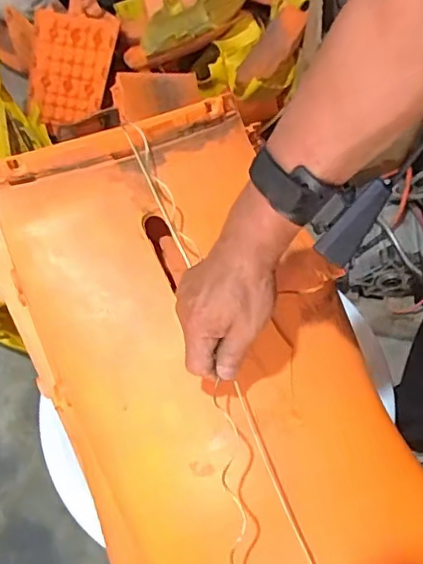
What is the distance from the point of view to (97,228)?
56.6cm

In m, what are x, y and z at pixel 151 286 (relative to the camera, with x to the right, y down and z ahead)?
(-0.059, 0.008, 0.560)

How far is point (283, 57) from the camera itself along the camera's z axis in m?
1.476

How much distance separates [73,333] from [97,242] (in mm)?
94

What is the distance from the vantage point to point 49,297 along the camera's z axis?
56.5cm

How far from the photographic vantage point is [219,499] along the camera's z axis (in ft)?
1.580

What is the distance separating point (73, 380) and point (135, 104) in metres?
0.980

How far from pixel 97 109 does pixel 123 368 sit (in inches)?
46.13

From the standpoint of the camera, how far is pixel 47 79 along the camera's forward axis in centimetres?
162.3

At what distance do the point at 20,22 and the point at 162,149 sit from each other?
1.273 metres

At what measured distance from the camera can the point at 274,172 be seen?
40.7cm

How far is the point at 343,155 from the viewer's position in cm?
39.4

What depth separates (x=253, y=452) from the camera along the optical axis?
499 millimetres

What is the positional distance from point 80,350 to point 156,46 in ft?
3.959

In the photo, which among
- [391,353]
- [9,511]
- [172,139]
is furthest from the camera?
[391,353]

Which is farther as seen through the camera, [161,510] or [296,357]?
[296,357]

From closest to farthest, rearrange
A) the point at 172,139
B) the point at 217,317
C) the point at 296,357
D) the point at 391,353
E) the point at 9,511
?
1. the point at 217,317
2. the point at 296,357
3. the point at 172,139
4. the point at 9,511
5. the point at 391,353

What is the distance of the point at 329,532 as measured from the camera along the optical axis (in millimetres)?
454

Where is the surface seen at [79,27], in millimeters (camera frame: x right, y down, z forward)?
(-343, -649, 1574)

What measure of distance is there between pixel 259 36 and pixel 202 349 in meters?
1.284

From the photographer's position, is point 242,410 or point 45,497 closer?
point 242,410

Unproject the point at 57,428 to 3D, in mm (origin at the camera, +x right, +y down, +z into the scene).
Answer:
(-192, 184, 676)

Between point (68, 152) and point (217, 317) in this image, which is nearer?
point (217, 317)
